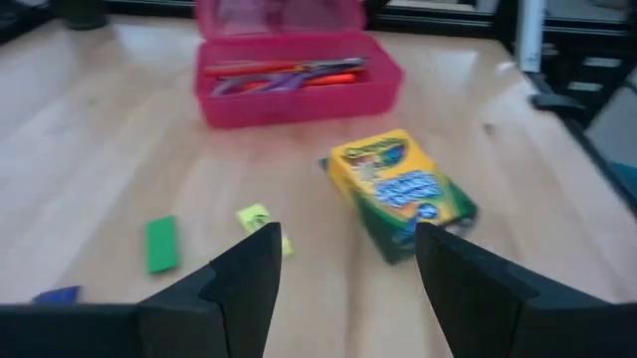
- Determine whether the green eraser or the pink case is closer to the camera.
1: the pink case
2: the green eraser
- 2
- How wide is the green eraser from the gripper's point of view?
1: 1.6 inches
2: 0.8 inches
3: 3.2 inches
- 2
